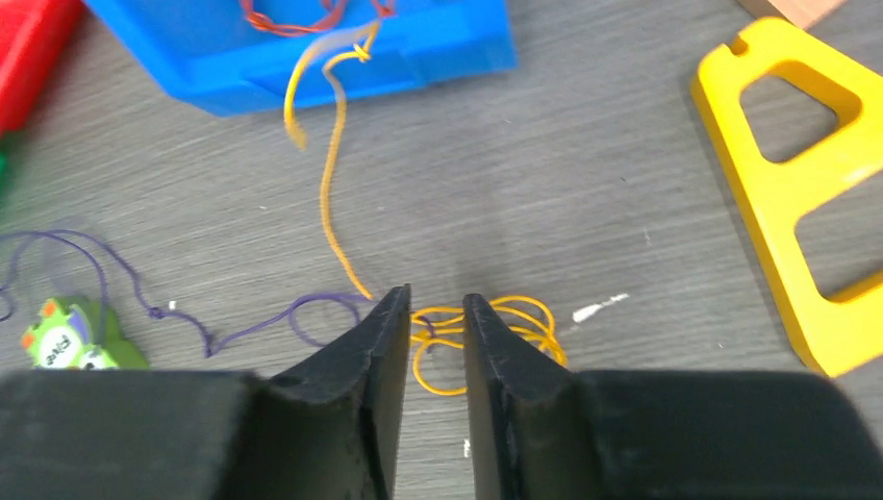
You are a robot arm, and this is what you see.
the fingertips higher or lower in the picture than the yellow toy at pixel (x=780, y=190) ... Lower
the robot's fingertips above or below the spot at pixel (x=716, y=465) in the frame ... Above
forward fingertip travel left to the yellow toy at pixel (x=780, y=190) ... 4.3 centimetres
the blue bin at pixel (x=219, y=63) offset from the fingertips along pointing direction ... 10.0 centimetres
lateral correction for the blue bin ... Left
